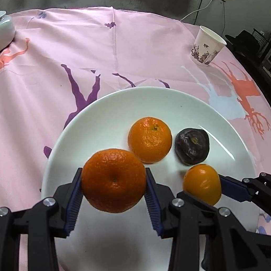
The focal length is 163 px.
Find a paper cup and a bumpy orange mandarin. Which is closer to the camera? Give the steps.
Paper cup: at (207, 45), depth: about 27.2 cm
Bumpy orange mandarin: at (114, 180), depth: about 9.4 cm
Compare the depths: 9.4 < 27.2
Closer to the camera: bumpy orange mandarin
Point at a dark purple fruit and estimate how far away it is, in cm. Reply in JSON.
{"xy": [192, 145], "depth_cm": 16.7}
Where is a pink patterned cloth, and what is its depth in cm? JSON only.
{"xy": [8, 126], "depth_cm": 17.7}
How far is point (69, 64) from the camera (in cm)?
24.7
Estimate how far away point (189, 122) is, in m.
0.203
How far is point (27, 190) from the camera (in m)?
0.143
